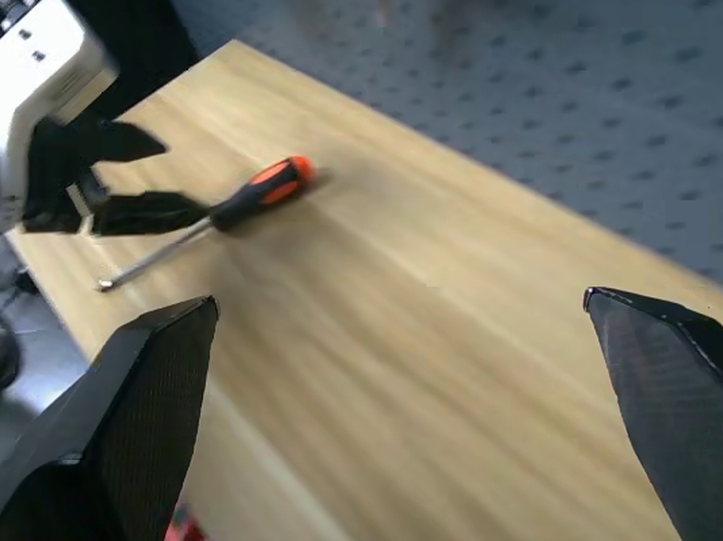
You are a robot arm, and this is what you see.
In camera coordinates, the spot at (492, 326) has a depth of 314 mm.
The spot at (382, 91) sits 420 mm from the camera.
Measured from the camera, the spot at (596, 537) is 247 mm away.
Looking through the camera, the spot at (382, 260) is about 357 mm away.
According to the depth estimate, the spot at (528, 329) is 309 mm from the camera.
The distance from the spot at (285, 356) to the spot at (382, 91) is 224 mm.
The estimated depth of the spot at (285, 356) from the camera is 331 mm.
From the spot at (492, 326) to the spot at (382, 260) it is 86 mm.
